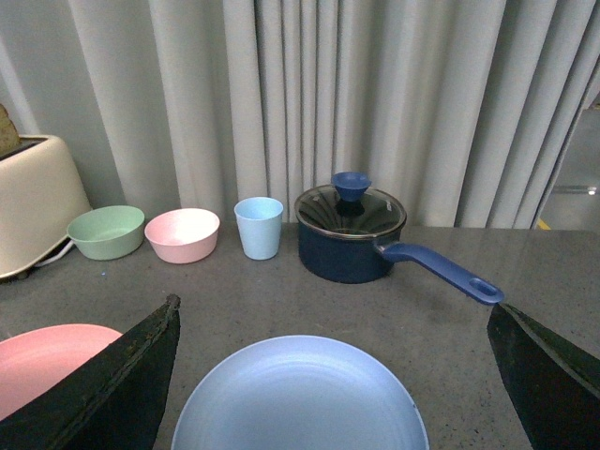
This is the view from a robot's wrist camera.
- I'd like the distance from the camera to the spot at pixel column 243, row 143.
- Maybe 63.5 cm.
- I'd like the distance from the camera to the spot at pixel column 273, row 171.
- Maybe 66.6 cm.
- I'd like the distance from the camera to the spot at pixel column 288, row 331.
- Maybe 47.4 cm.
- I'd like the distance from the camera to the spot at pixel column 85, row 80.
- Maybe 61.2 cm.
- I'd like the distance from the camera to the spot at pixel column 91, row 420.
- Maybe 6.3 cm.
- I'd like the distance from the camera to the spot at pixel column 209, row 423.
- Maybe 34.9 cm.
